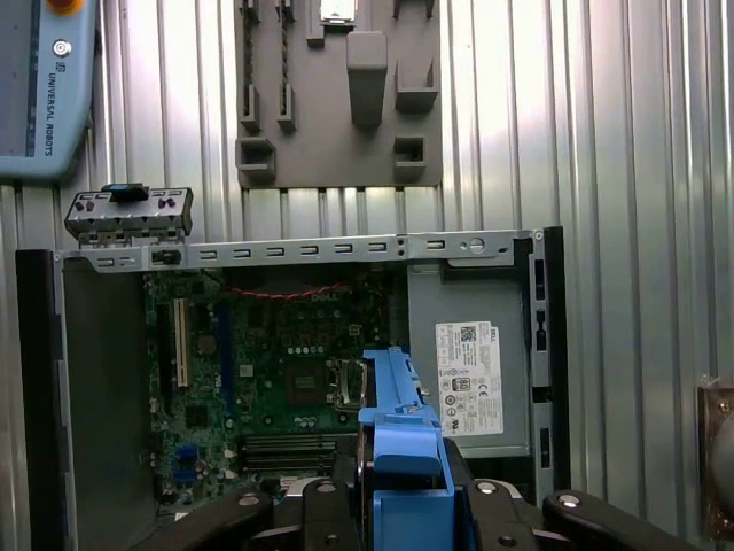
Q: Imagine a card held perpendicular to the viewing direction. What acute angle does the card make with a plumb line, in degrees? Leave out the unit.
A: 90
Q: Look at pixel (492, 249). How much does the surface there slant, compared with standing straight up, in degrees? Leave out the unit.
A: 87
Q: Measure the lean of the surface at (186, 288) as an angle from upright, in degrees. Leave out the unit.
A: 86
